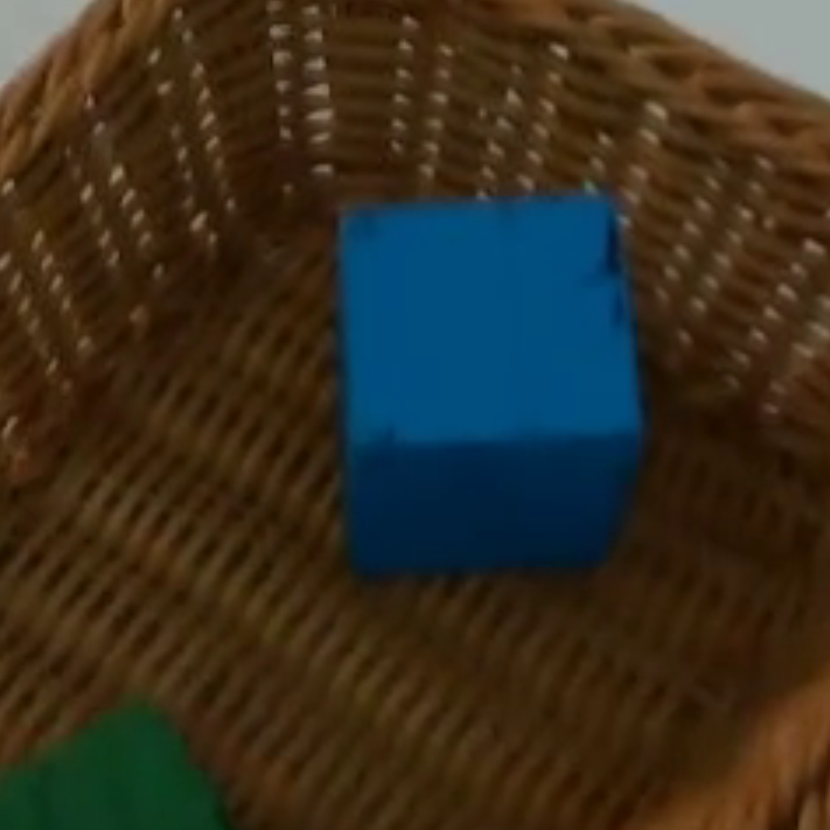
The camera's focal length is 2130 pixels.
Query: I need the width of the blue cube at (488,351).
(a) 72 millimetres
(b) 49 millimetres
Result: b
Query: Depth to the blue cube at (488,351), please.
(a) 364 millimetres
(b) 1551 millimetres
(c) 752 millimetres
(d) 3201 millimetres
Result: a
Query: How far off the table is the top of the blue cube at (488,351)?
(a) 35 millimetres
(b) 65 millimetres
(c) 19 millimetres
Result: b
